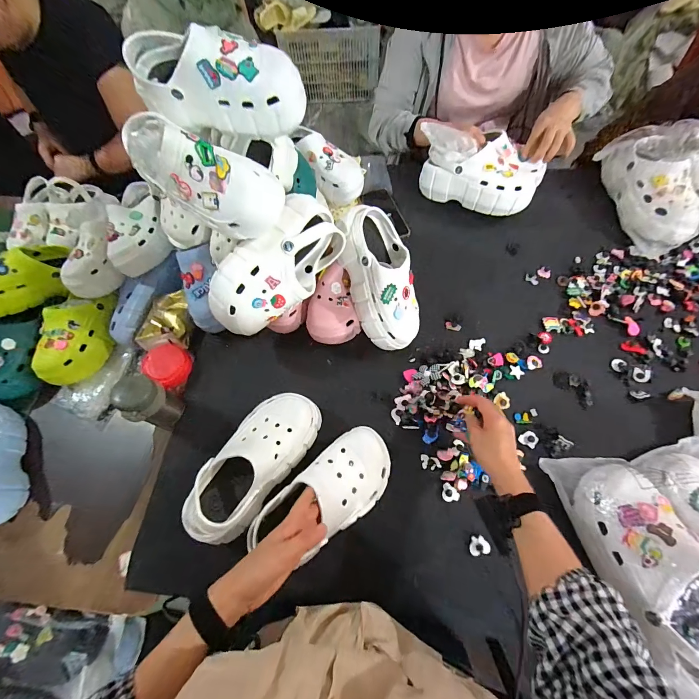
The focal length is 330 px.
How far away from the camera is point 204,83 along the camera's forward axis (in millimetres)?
443

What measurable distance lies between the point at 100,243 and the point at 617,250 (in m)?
1.092

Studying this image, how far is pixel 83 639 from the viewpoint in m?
0.552

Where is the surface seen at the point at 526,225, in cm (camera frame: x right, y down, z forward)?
(40.1, -28.0, 73.9)

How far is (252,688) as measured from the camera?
0.759 feet

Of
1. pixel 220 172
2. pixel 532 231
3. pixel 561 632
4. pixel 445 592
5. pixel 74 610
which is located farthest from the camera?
pixel 532 231

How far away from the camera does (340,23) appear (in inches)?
75.92

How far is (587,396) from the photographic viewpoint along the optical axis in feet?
1.907

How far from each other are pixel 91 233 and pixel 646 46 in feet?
9.099

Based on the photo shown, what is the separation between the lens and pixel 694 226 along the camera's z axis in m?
0.656

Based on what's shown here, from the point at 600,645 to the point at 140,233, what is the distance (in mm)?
906

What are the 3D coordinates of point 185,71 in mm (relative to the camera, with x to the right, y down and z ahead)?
(-218, -369, 434)

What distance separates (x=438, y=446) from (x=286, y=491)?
26.1 centimetres

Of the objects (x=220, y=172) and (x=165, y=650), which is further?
(x=220, y=172)

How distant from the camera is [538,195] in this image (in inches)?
29.86

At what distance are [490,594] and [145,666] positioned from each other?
1.403 ft

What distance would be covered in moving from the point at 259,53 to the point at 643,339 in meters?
0.796

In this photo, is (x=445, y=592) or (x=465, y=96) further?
(x=465, y=96)

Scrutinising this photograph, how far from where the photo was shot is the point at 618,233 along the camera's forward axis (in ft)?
2.393

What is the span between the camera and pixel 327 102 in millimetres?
2140

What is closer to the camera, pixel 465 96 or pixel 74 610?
pixel 74 610

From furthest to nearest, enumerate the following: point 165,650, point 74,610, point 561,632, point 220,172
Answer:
point 74,610
point 220,172
point 165,650
point 561,632

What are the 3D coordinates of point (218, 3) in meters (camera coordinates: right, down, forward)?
(-0.662, -1.750, 1.650)
